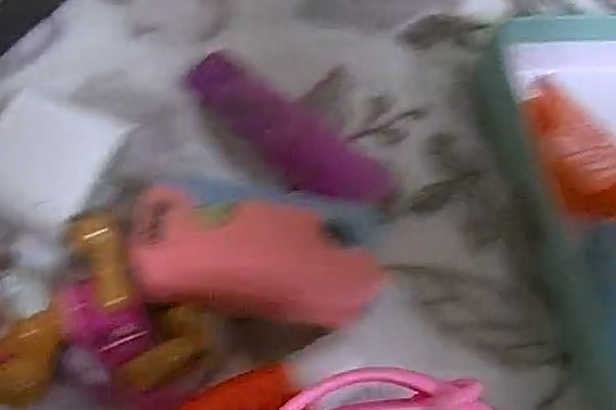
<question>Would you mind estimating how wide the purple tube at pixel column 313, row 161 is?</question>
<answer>Around 2 cm</answer>
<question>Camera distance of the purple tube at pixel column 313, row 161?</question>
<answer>Around 20 cm</answer>
